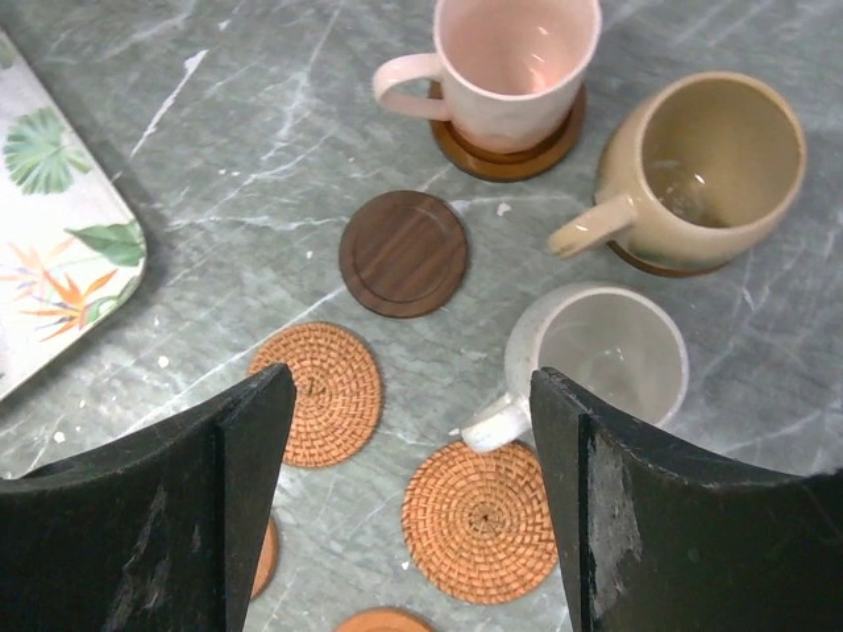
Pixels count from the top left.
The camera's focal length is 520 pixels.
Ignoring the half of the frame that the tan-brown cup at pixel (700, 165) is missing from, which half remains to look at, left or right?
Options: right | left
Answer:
right
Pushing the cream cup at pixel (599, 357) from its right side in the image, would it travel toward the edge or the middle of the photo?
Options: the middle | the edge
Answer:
the middle
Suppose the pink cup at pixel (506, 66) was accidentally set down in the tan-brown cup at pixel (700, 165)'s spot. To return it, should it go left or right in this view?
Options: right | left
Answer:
left
